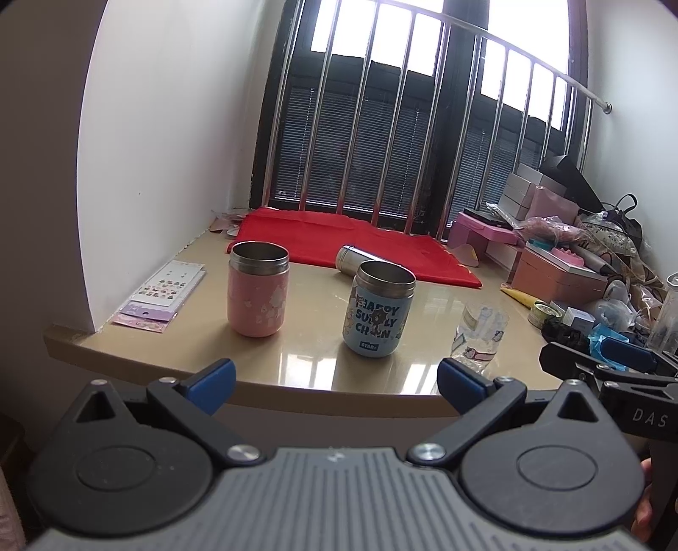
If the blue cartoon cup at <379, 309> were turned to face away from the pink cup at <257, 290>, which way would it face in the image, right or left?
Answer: right
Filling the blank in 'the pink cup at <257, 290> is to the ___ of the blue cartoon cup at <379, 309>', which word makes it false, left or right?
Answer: right
